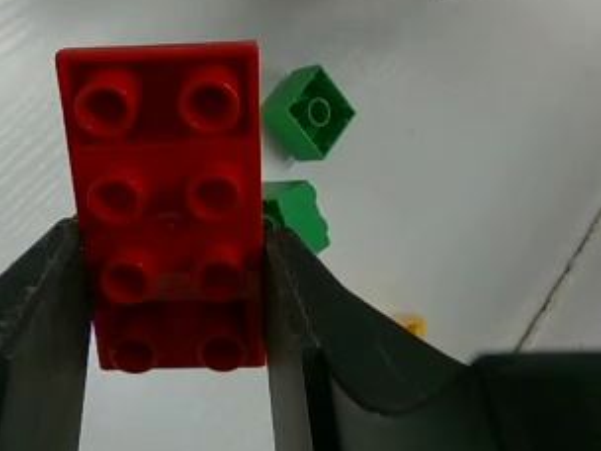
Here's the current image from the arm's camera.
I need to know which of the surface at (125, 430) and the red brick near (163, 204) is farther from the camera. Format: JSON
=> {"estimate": "surface at (125, 430)"}
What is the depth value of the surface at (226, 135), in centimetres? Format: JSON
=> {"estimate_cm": 12.2}
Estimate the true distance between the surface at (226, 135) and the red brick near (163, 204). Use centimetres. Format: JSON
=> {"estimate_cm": 1.6}
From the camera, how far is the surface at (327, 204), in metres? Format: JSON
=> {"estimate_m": 0.386}
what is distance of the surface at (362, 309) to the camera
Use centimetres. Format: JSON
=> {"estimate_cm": 10.1}
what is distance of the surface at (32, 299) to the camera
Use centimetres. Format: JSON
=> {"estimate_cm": 10.0}
